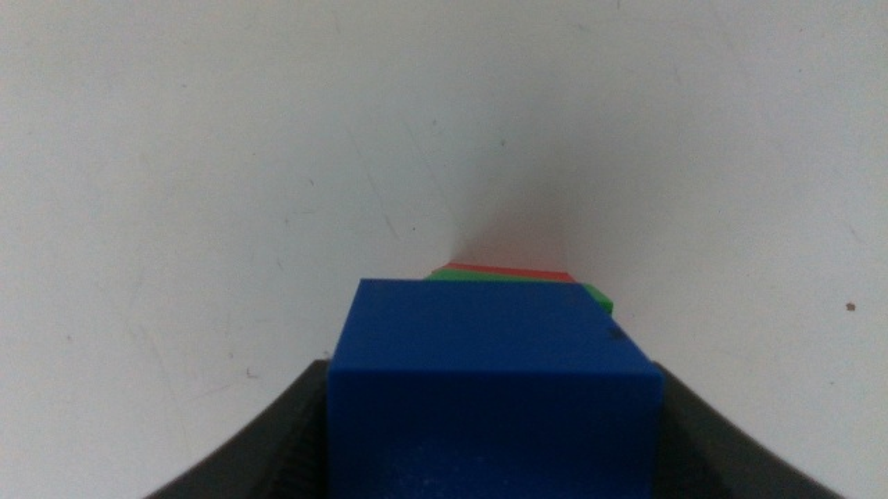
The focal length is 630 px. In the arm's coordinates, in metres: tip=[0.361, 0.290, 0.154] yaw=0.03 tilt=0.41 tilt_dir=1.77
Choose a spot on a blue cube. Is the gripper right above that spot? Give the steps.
Blue cube: at (494, 388)
Spot straight below the gripper: (473, 421)
Error right in the picture: about 0.003 m
Error up in the picture: about 0.008 m
Picture right, in the arm's axes = (cos(yaw), sin(yaw)) = (cos(0.03), sin(0.03)) = (1.000, 0.030)
Picture up, in the arm's axes = (-sin(yaw), cos(yaw)) = (-0.030, 1.000)
Move = error right * picture right + error up * picture up = 0.003 * (1.000, 0.030) + 0.008 * (-0.030, 1.000) = (0.003, 0.008) m
Goal = tip + move = (0.361, 0.290) + (0.003, 0.008) = (0.364, 0.298) m
Length of the move = sqrt(0.003^2 + 0.008^2) = 0.009 m
Lined up (within 0.02 m)? 0.009 < 0.02, so yes
